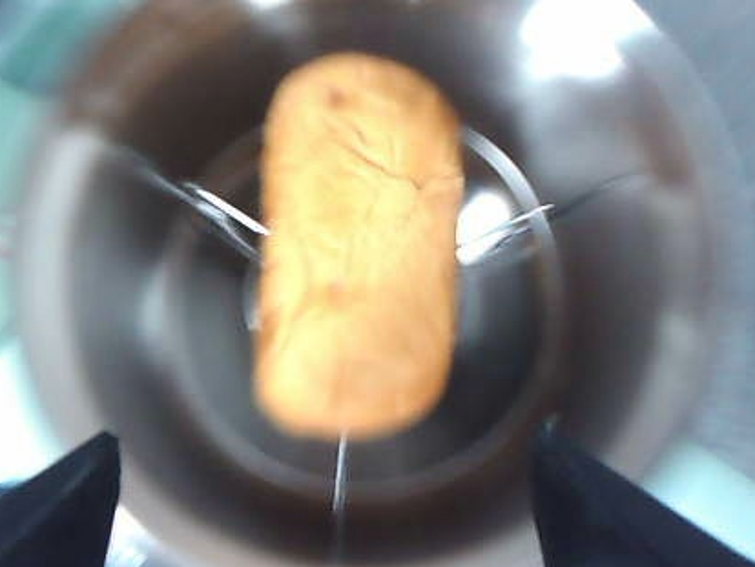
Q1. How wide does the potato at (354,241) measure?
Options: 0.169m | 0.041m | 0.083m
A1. 0.041m

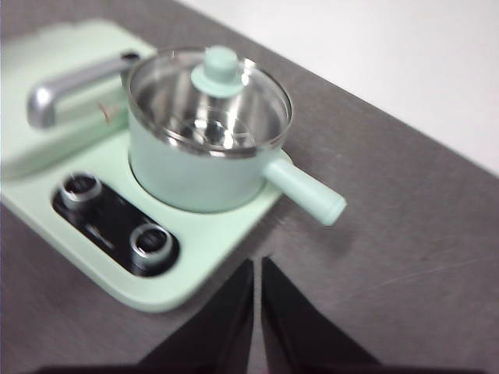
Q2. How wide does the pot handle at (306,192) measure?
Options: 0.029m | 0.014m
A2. 0.029m

